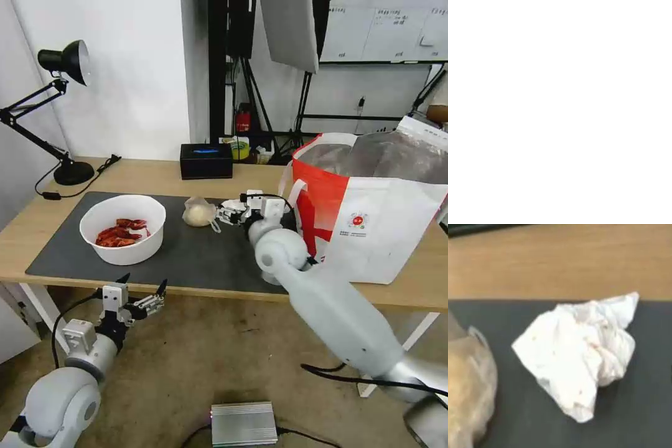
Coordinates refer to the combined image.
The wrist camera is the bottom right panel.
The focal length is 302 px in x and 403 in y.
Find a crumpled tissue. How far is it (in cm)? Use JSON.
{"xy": [583, 354], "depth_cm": 21.2}
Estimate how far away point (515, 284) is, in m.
0.329
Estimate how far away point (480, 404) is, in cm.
19.7
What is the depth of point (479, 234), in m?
0.416
